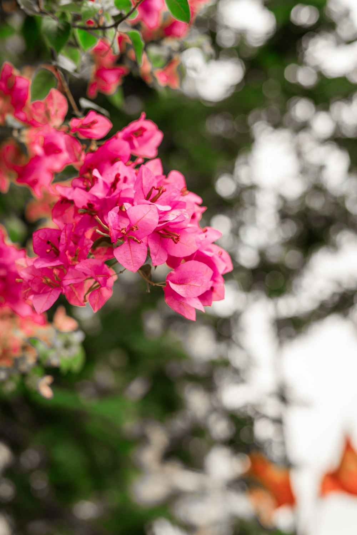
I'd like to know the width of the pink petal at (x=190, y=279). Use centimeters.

2.3cm

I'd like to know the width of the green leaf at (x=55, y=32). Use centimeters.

2.6cm

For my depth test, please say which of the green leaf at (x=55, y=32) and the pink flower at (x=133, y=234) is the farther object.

the green leaf

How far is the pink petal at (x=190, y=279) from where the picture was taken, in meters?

0.380m

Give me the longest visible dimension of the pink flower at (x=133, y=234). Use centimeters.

4.0cm

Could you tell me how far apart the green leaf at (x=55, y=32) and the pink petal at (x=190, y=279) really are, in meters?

0.227m

